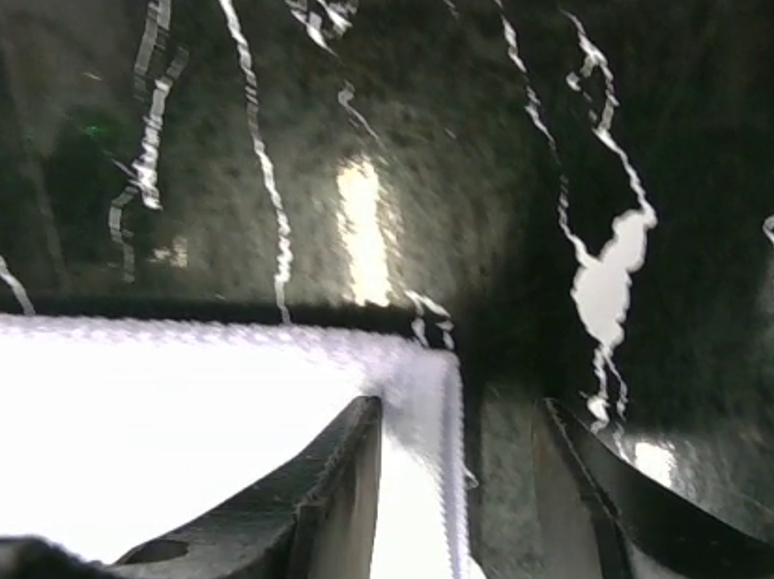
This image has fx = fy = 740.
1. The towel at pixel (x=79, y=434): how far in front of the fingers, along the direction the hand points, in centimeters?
1.2
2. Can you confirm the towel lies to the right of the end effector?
No.
